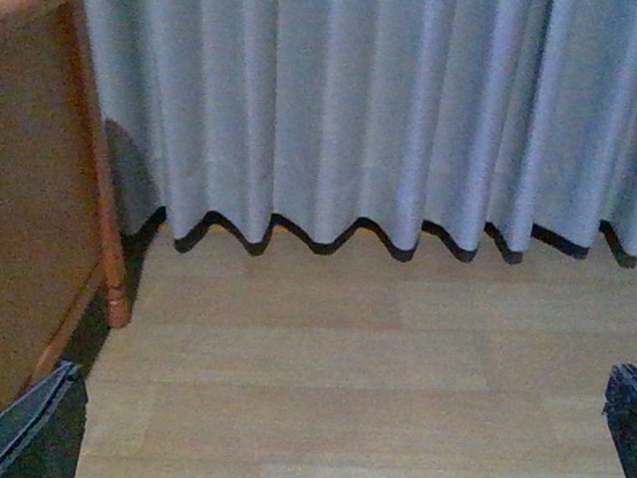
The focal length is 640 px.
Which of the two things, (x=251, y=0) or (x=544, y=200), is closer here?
(x=251, y=0)

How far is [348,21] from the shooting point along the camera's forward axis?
91.6 centimetres

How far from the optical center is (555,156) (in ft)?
3.51

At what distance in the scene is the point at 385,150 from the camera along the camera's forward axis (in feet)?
3.46

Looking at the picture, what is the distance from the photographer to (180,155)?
3.400 feet

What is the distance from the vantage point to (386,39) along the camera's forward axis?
95.6 cm

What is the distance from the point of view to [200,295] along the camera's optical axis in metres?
1.05

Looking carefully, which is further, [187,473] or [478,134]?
[478,134]

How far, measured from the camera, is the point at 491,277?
1.12m

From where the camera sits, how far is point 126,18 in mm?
934

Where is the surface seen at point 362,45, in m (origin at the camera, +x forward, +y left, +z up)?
(0.951, -0.064, 0.285)

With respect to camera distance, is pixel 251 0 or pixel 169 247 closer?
pixel 251 0

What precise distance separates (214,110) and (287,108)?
11.5cm

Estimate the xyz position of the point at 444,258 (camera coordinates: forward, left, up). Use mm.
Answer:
(1166, -226, -35)

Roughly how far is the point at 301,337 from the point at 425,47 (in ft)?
1.52

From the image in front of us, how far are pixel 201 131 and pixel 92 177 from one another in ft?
0.84

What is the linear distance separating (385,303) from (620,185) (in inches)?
17.85

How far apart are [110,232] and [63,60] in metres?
0.24

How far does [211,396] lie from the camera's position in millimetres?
853

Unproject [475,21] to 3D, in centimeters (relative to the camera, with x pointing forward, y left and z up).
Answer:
(93.8, -22.6, 31.5)

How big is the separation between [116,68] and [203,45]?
135mm
